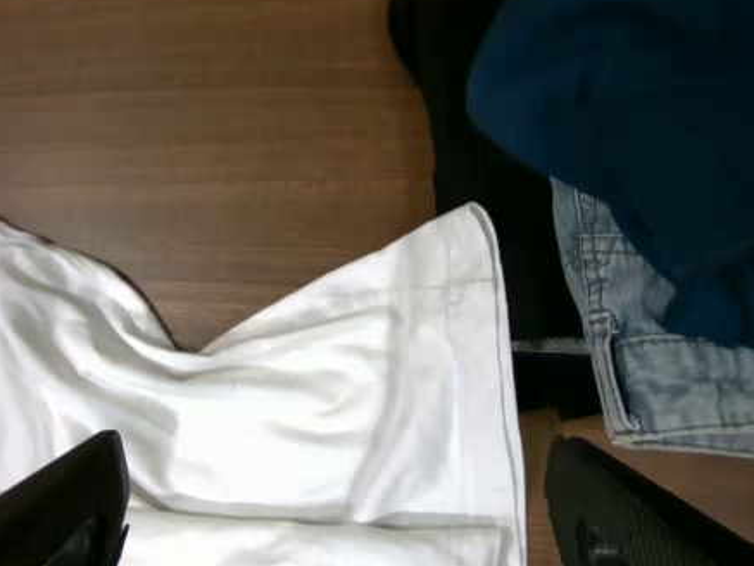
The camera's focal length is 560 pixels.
the black garment at <444, 6> left/right of gripper:
right
the blue garment at <689, 75> left or right of hand:
right
the blue garment at <689, 75> depth along approach from fingertips:
16 cm
end effector approach offset of the black garment at <444, 6>:
28 cm
